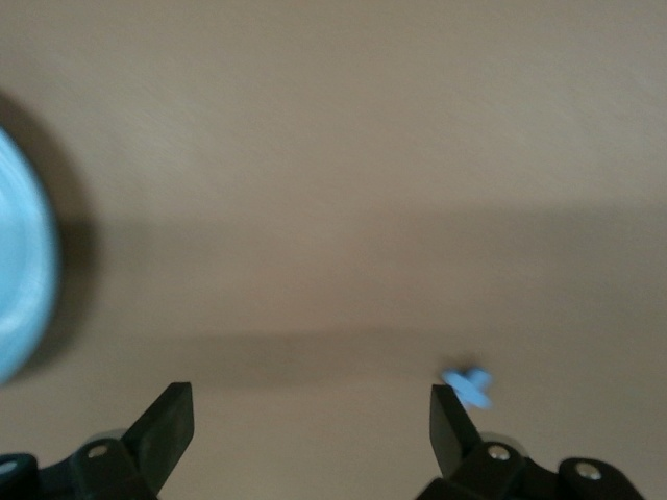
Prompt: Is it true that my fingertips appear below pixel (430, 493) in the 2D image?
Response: no

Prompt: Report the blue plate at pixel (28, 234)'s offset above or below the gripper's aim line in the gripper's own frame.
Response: 6.7 cm up

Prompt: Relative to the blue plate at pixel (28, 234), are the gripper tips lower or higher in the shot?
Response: lower

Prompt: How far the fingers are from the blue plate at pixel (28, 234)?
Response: 20.0 cm

